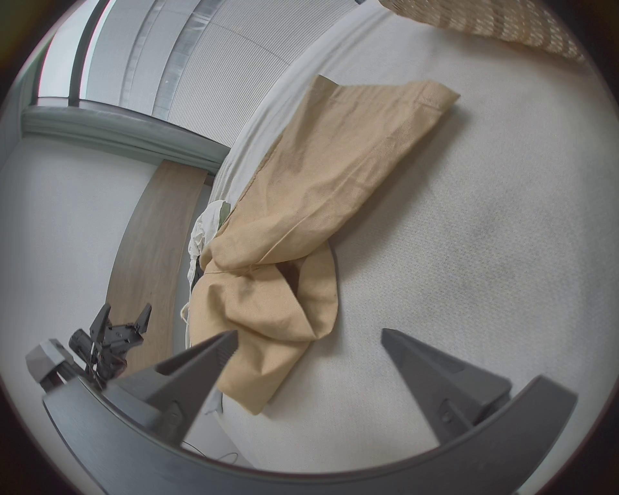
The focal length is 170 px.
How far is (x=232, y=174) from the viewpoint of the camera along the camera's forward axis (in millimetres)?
527

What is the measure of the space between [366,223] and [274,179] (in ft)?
0.60

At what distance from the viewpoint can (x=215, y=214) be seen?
0.47 metres

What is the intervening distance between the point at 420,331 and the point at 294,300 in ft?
0.26

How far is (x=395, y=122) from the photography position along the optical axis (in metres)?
0.10

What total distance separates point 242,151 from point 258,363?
59.7cm

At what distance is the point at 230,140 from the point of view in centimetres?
106.5

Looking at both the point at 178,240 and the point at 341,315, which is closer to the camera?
the point at 341,315

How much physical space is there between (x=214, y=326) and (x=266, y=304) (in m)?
0.04

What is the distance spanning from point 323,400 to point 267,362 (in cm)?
5.2

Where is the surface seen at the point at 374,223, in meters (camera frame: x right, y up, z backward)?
(0.043, 0.016, -0.103)

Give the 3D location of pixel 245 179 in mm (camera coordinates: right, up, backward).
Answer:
(-166, 181, -400)

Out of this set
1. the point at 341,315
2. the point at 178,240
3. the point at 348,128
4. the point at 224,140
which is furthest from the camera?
the point at 224,140

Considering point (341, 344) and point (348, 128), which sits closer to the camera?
point (341, 344)

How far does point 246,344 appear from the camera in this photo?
11.0 cm

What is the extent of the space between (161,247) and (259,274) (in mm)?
1034

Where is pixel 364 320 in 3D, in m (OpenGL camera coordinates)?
(0.034, -0.044, -0.095)

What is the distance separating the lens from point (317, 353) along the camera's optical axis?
11.7cm

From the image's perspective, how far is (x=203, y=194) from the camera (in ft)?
3.70

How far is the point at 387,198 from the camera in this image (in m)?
0.10

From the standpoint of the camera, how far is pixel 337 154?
0.14m

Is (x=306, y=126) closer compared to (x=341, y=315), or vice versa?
(x=341, y=315)

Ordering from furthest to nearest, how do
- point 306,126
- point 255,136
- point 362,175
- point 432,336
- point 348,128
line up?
point 255,136, point 306,126, point 348,128, point 362,175, point 432,336
